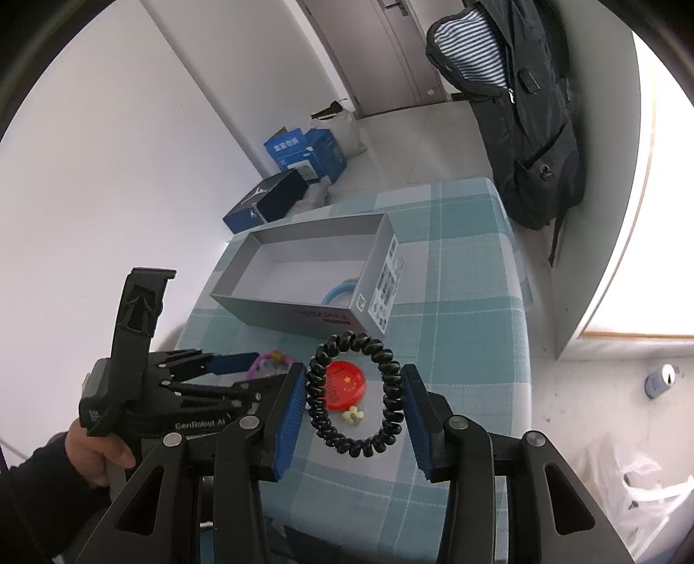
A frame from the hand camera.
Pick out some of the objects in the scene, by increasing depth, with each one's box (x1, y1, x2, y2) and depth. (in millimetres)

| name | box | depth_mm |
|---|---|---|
| red round badge | [325, 361, 366, 411] | 201 |
| gray cardboard box | [211, 213, 404, 338] | 324 |
| blue cardboard box | [223, 170, 308, 233] | 1015 |
| white plastic bag | [286, 176, 331, 217] | 1135 |
| blue cardboard box | [264, 128, 346, 184] | 1228 |
| white plastic bag | [309, 109, 367, 158] | 1321 |

